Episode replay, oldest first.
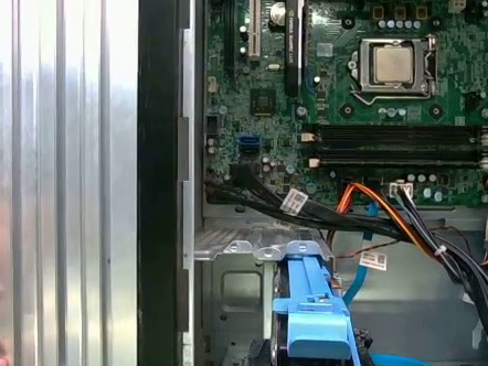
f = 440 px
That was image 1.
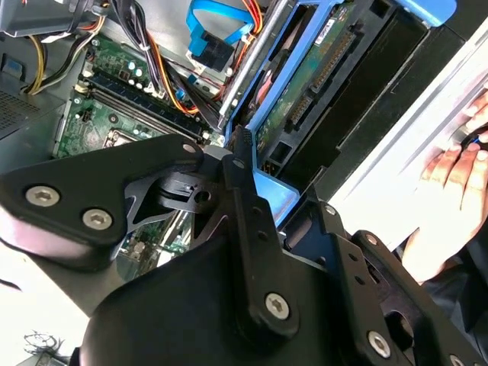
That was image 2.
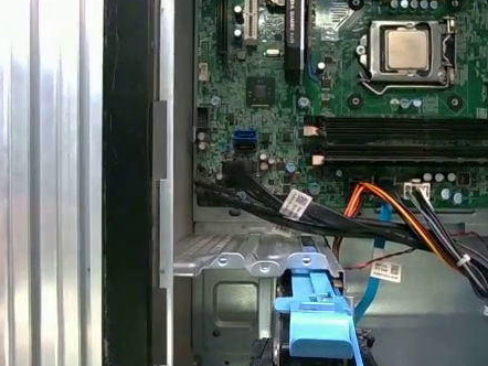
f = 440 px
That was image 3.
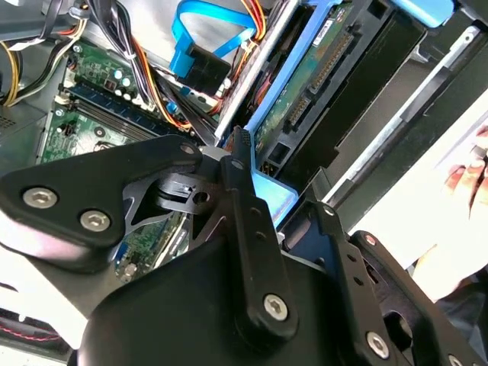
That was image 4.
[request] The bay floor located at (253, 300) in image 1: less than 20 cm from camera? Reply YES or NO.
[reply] NO
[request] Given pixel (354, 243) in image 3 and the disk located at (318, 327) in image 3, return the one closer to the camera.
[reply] The disk located at (318, 327) in image 3 is closer.
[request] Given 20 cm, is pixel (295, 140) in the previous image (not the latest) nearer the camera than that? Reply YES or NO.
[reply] NO
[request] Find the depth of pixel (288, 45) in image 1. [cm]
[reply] Around 29.8 cm.
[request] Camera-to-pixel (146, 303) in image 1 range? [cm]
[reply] Estimated at 21.8 cm.
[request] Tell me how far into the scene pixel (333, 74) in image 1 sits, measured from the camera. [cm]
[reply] The camera is 36.3 cm from pixel (333, 74) in image 1.
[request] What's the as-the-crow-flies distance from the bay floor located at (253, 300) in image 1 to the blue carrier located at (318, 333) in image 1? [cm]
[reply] 27.2 cm or so.
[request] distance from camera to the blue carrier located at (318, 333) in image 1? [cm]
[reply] I'd estimate 12.0 cm.
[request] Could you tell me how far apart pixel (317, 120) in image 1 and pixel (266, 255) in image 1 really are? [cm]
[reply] Looks like 17.0 cm.
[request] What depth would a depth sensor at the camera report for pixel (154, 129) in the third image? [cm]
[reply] About 17.9 cm from the camera.
